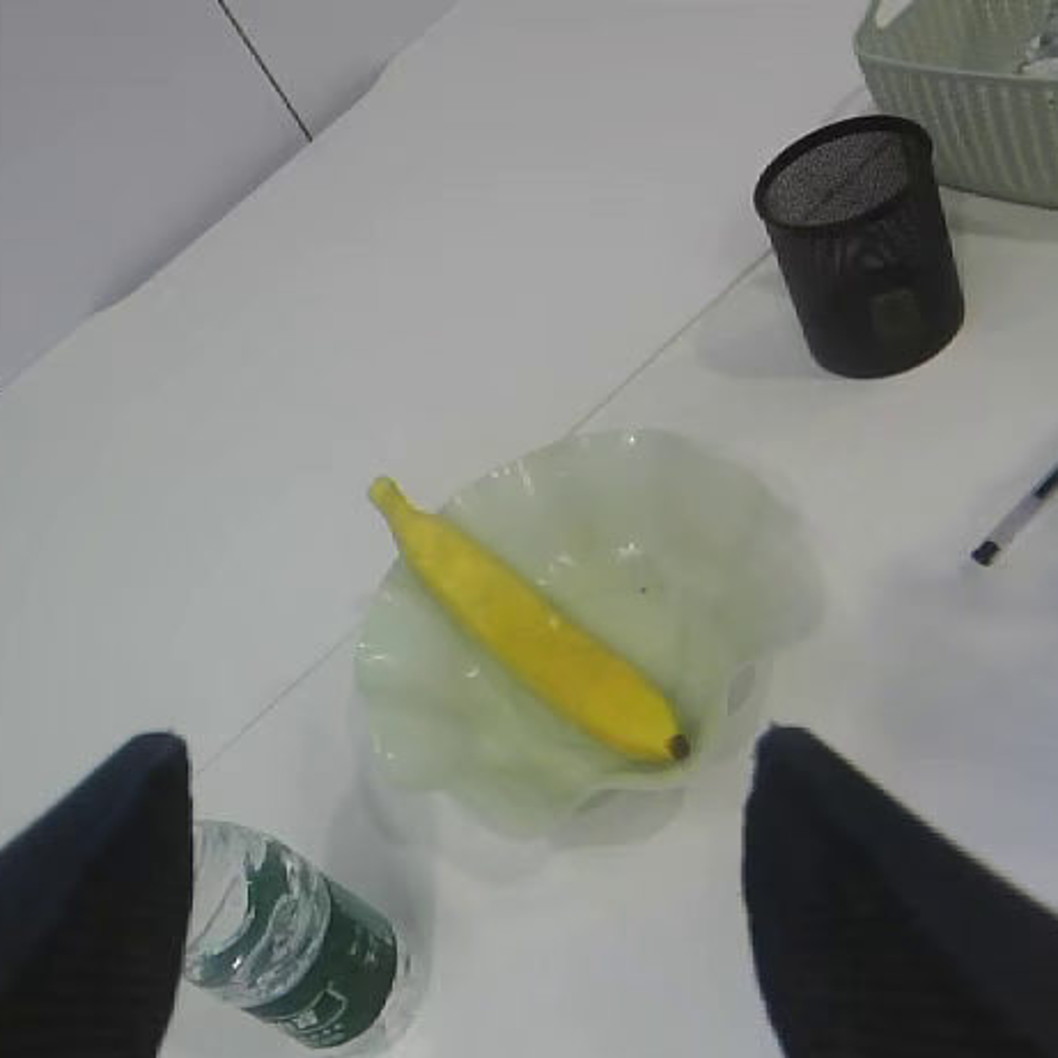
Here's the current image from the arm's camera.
| the basket z distance from camera | 22.3 inches |
| the banana max extent | 7.5 inches |
| spatial distance the basket seen at (1040, 118) to the banana seen at (524, 623) | 14.1 inches |
| the banana est. width | 1.6 inches |
| camera depth of the pale green plate | 21.5 inches |
| 3D dist the pale green plate seen at (717, 540) to the black pen holder seen at (861, 242) | 6.2 inches |
